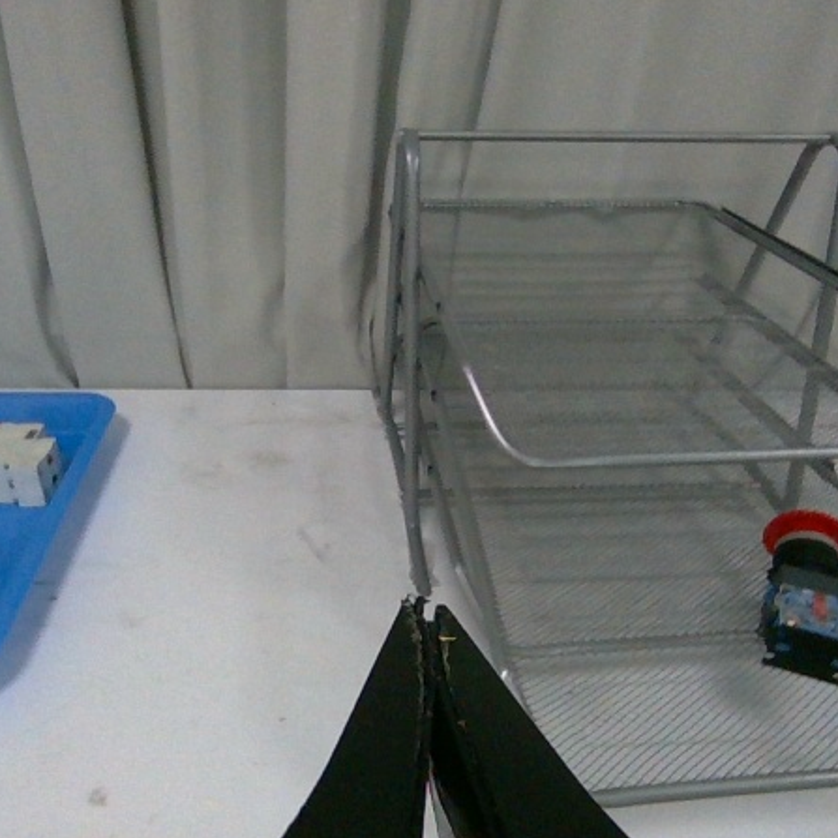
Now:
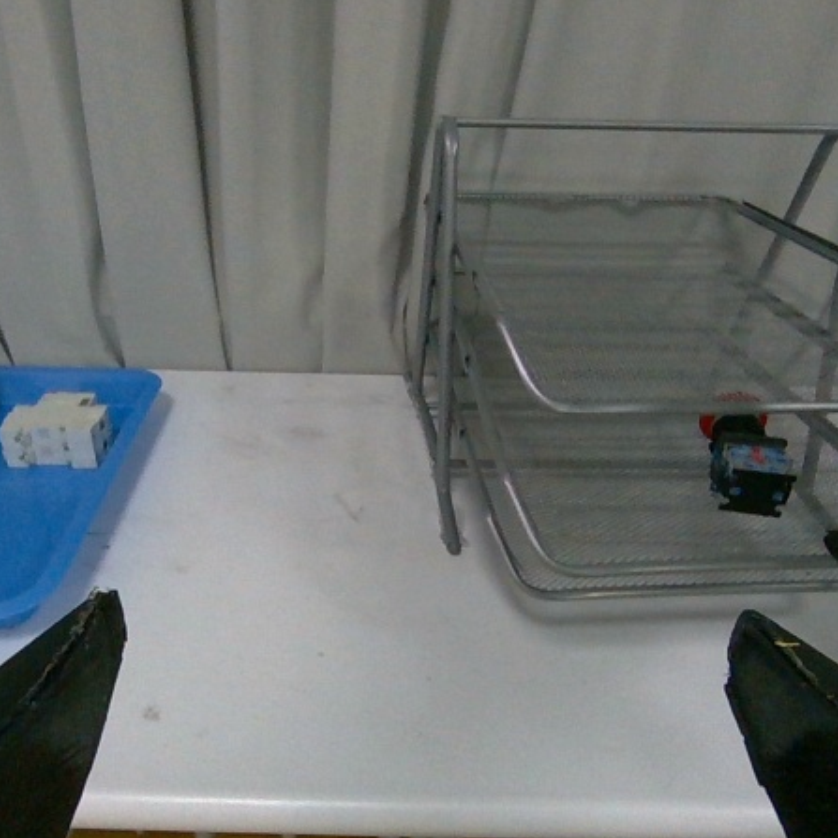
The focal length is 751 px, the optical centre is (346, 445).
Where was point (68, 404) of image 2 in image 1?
[13, 437]
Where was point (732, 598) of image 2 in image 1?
[714, 642]
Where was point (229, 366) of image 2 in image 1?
[189, 383]
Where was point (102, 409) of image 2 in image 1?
[50, 442]
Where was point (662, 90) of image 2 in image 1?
[639, 93]
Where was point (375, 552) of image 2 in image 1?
[341, 596]
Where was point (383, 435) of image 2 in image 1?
[350, 459]
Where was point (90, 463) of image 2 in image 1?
[38, 501]
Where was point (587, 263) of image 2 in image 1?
[562, 272]
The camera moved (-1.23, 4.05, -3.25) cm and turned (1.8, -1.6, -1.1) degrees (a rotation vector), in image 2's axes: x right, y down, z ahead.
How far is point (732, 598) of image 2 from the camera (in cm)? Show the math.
In image 1: (714, 642)
Lens distortion: small
Without the rotation = (714, 642) rotated by (-1.8, 1.6, 1.1) degrees = (740, 678)
Shift in y = 678 - 598 = 80 px
Pixels from centre = 678 - 445 = 233 px
Depth = (focal length · move down - pixels from centre · move ahead) / shift = (751 · 4.05 - 233 · (-3.25)) / 80 = (3041.55 - (-757.25)) / 80 = 3798.8 / 80 = 47.5 cm
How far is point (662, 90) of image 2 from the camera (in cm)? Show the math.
In image 1: (639, 93)
Lens distortion: small
Without the rotation = (639, 93) rotated by (-1.8, 1.6, 1.1) degrees = (666, 123)
Shift in y = 123 - 90 = 33 px
Pixels from centre = 123 - 445 = -322 px
Depth = (focal length · move down - pixels from centre · move ahead) / shift = (751 · 4.05 - (-322) · (-3.25)) / 33 = (3041.55 - 1046.5) / 33 = 1995.05 / 33 = 60.5 cm
